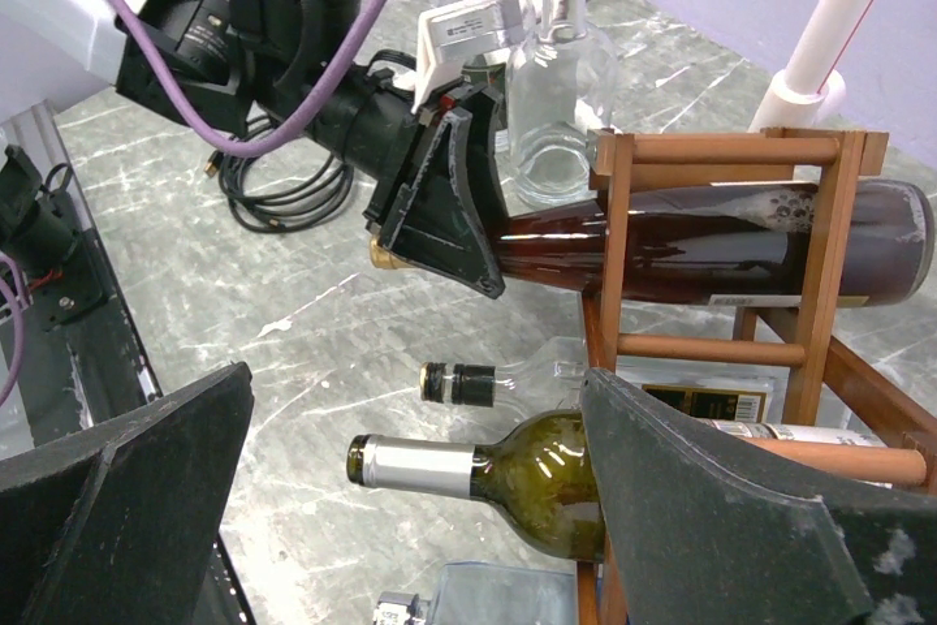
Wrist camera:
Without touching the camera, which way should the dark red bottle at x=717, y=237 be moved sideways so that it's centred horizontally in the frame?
Left
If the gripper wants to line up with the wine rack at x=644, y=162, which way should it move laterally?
Right
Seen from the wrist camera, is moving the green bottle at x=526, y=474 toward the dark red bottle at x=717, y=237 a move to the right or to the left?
Right
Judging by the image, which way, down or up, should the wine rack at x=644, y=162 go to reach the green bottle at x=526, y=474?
Down
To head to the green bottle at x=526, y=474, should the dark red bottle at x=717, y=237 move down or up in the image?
Down
